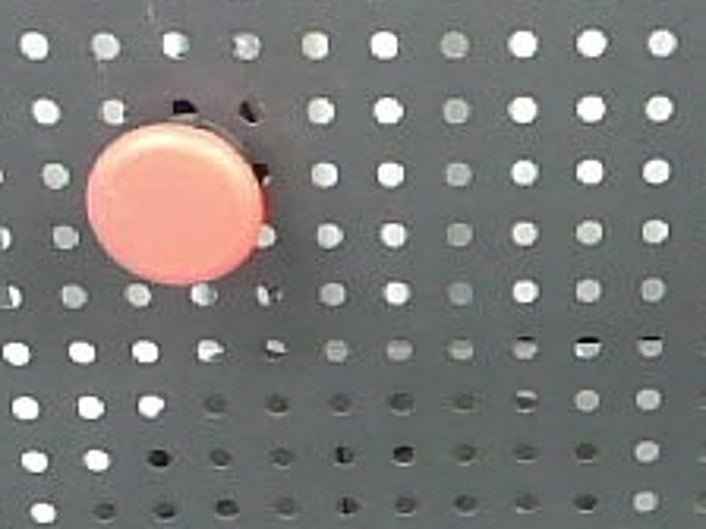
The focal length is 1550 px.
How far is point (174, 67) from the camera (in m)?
0.35
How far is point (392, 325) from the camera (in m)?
0.39
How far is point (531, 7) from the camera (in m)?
0.35
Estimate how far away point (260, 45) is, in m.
0.35
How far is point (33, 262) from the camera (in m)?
0.38
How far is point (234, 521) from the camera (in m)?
0.41
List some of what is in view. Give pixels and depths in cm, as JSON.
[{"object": "black perforated pegboard panel", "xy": [653, 36], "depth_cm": 35.3}]
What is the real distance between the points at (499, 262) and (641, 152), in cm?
4.4
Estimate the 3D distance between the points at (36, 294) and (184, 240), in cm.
5.5
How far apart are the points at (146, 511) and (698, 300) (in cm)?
15.4
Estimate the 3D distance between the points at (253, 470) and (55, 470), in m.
0.05
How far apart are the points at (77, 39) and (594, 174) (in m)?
0.12
